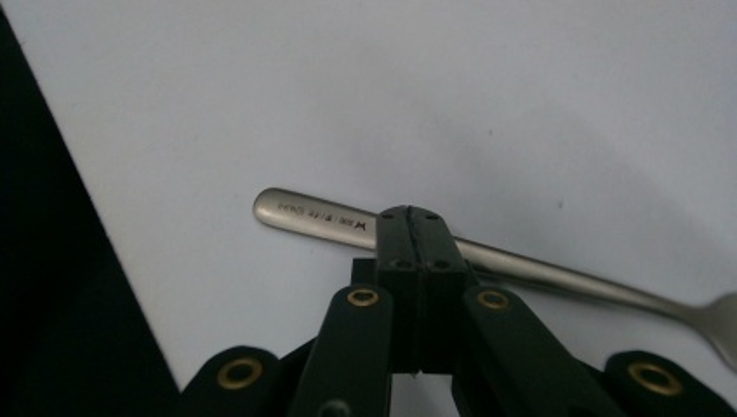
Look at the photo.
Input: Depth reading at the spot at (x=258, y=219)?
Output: Around 4.8 in
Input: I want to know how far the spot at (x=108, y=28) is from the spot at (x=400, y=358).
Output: Around 7.4 in
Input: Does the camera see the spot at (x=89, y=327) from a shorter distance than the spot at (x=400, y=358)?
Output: No
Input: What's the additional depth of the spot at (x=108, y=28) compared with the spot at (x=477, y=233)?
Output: Around 2.1 in
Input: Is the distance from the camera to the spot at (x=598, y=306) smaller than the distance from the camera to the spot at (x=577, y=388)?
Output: No
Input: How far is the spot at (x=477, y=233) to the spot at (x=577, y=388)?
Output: Around 2.7 in
